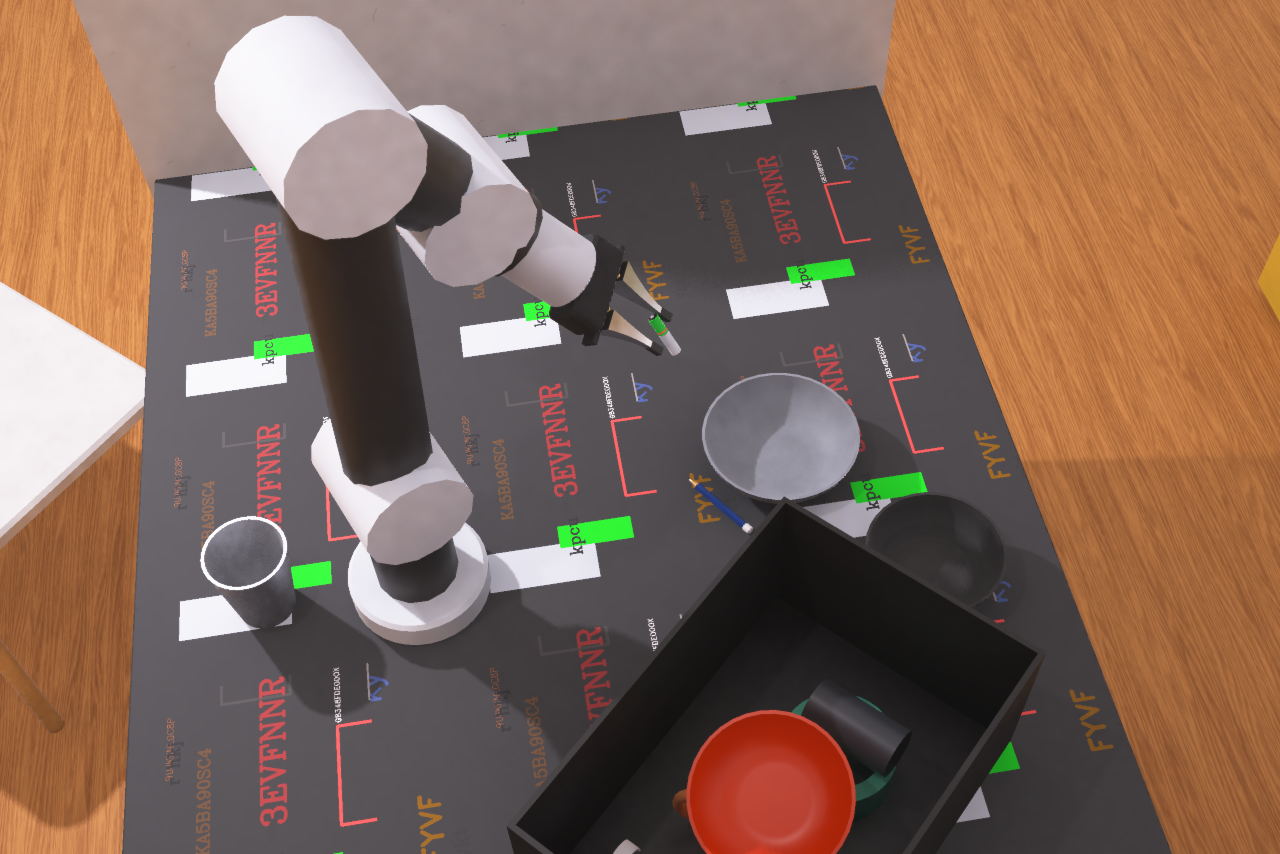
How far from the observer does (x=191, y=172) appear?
6.003 ft

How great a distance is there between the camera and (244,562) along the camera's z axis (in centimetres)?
145.2

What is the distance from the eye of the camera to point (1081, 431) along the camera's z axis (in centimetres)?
264.0

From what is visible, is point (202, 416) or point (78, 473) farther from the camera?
point (78, 473)

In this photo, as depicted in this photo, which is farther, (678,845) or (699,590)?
(699,590)

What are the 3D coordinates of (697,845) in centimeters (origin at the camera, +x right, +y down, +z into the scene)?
(5.1, 36.8, 130.7)

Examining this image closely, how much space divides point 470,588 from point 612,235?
0.514 m

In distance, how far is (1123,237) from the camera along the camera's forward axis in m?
2.914

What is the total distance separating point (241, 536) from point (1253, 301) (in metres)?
2.095

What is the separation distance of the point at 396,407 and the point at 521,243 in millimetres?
175

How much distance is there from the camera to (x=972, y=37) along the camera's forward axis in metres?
3.282

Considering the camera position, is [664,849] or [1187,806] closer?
[664,849]

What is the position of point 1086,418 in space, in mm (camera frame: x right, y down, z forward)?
(797, -15, 2656)

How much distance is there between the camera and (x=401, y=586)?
1.400 metres

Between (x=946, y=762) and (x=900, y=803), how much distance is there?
5.9 cm

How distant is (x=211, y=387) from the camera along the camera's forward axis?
1633mm

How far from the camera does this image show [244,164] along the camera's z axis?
1.833m
